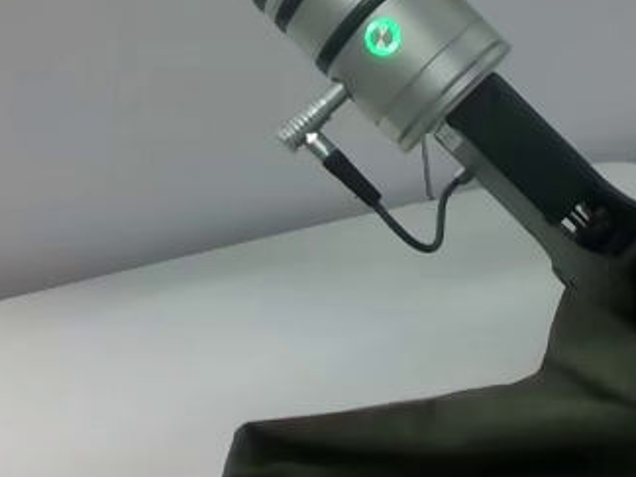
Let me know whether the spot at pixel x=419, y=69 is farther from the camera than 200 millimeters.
Yep.
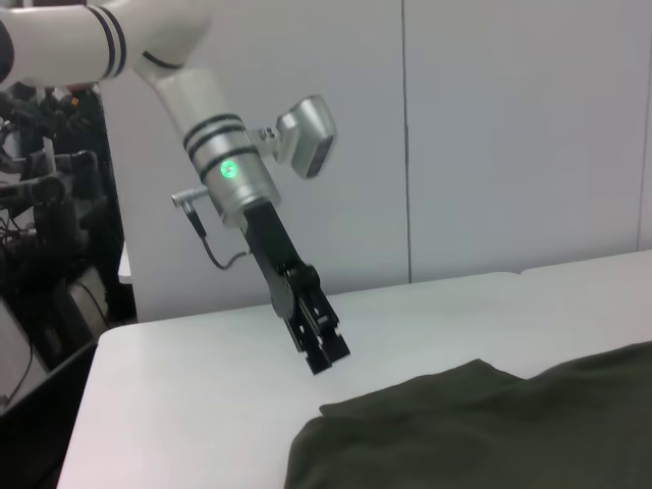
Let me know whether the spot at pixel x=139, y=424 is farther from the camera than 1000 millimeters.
Nope.
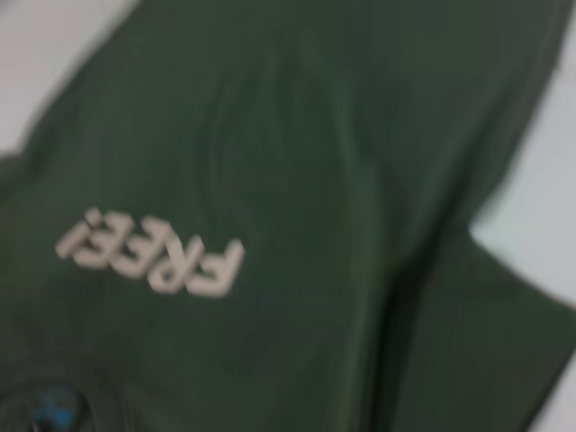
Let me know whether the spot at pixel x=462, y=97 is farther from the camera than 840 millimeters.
Nope.
